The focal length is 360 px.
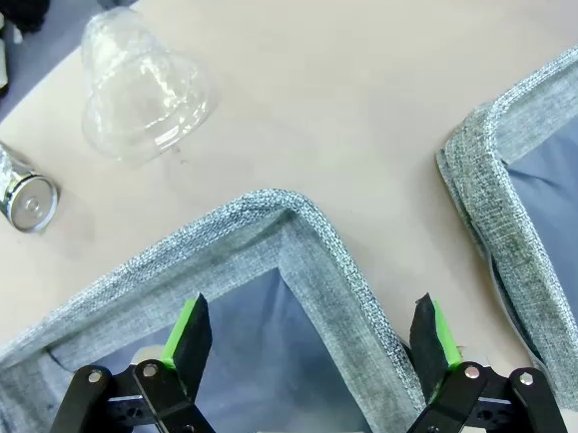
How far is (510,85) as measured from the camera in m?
0.226

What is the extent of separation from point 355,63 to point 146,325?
0.245 m

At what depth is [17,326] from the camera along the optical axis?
0.897 ft

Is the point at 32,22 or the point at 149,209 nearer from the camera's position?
the point at 149,209

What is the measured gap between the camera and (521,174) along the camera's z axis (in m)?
0.212

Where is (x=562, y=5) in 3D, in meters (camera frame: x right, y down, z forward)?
(0.253, -0.196, 0.223)

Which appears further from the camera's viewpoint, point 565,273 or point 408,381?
point 565,273

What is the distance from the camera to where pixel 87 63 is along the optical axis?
0.937 feet

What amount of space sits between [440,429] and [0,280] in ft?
1.291

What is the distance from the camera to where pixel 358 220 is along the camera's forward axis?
0.235 m

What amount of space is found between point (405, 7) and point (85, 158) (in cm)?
29.4

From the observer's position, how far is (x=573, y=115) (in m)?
0.209

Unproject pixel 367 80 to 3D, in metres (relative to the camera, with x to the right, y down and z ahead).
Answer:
(0.057, -0.098, 0.244)

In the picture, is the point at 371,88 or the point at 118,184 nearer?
the point at 371,88

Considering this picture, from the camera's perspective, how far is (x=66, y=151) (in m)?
0.281

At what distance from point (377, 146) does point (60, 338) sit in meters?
0.285

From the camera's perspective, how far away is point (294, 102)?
9.89 inches
